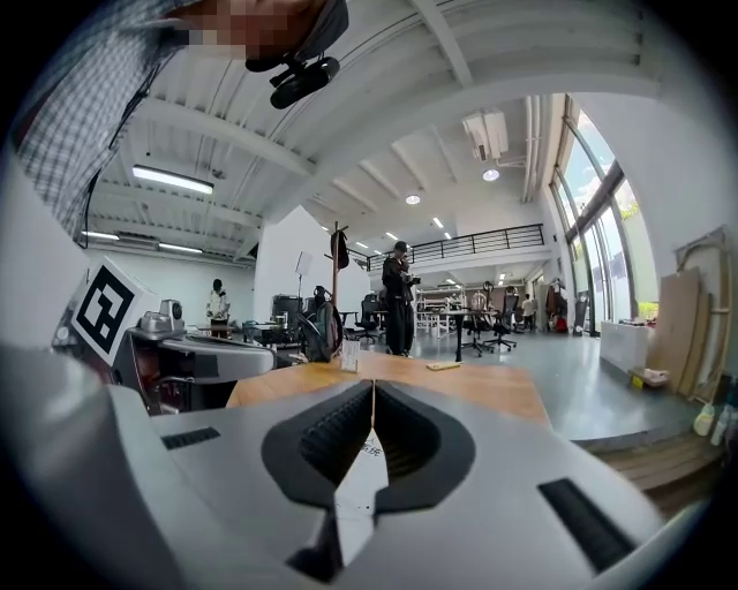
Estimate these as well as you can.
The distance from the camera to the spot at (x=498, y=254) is 15.1ft.
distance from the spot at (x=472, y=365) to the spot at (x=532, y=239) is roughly 18.5ft
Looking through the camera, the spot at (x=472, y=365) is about 2.5ft away.
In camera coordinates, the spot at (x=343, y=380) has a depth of 2.1ft.
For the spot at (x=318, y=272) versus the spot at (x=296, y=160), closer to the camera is the spot at (x=296, y=160).
